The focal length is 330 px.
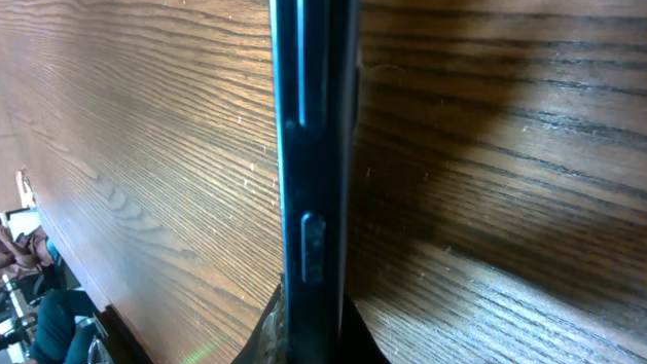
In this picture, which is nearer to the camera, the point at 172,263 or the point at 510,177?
the point at 510,177

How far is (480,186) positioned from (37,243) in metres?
3.60

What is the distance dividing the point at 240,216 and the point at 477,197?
0.396 ft

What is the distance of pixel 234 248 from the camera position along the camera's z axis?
187mm

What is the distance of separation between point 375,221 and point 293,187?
0.07 m

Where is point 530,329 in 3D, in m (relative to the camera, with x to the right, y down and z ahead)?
(0.057, 0.041, 0.092)

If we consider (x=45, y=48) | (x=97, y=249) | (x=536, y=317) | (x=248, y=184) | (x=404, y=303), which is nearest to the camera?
(x=536, y=317)

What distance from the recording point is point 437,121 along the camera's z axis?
0.10m

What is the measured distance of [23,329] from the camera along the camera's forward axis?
1.92 metres

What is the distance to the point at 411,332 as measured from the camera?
0.12m

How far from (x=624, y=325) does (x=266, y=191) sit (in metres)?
0.13

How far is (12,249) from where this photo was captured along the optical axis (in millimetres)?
2630

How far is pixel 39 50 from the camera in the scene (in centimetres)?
35.8

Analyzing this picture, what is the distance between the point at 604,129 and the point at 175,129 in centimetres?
19.7

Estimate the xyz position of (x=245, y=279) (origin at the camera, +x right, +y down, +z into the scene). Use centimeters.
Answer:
(-4.4, 5.5, 18.8)

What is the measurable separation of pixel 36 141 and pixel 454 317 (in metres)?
0.62

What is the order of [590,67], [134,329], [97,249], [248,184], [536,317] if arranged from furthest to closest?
1. [97,249]
2. [134,329]
3. [248,184]
4. [536,317]
5. [590,67]

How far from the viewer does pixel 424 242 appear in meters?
0.11

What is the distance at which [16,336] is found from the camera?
76.75 inches

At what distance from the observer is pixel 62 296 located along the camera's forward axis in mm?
1671

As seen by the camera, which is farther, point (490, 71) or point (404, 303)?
point (404, 303)

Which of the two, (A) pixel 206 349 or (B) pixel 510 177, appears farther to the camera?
(A) pixel 206 349

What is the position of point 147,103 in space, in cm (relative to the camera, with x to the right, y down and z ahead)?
(-11.4, -5.1, 21.5)
